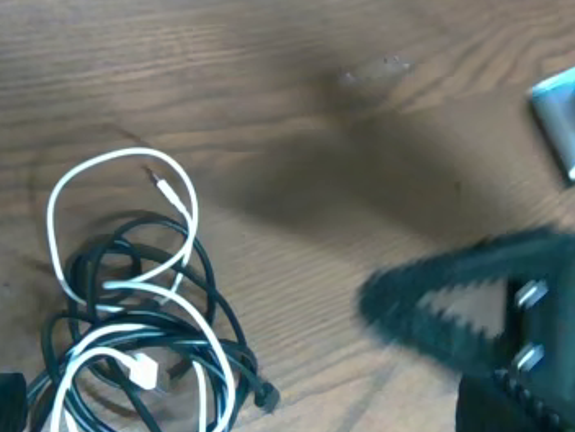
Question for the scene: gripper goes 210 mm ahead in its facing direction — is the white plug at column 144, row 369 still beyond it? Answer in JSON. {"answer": false}
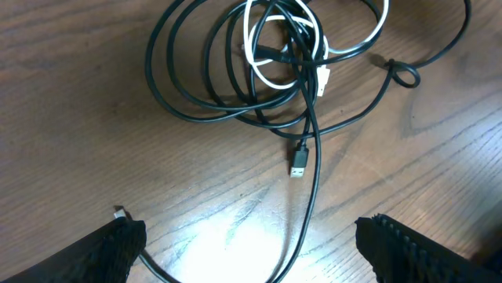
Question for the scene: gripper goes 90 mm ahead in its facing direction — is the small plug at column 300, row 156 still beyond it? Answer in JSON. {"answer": true}
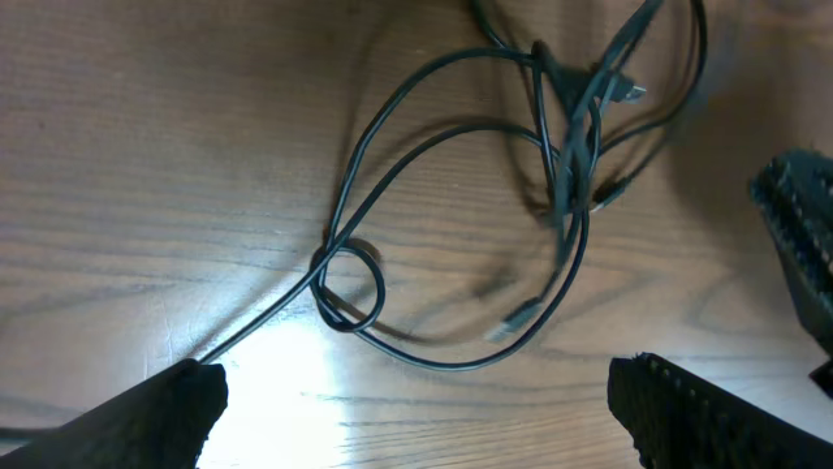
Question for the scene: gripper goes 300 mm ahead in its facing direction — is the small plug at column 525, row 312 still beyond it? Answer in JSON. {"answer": false}
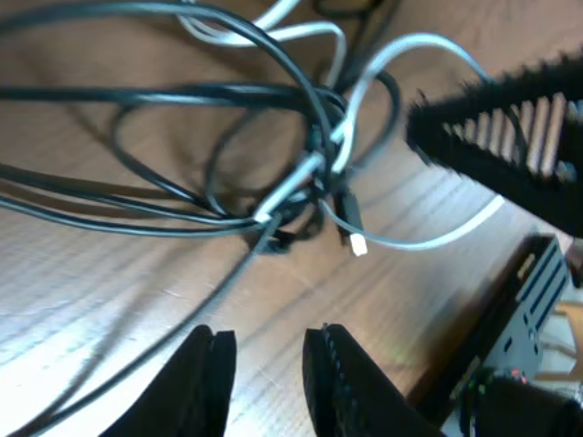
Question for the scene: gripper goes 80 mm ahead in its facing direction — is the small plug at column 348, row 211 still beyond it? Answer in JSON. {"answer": true}
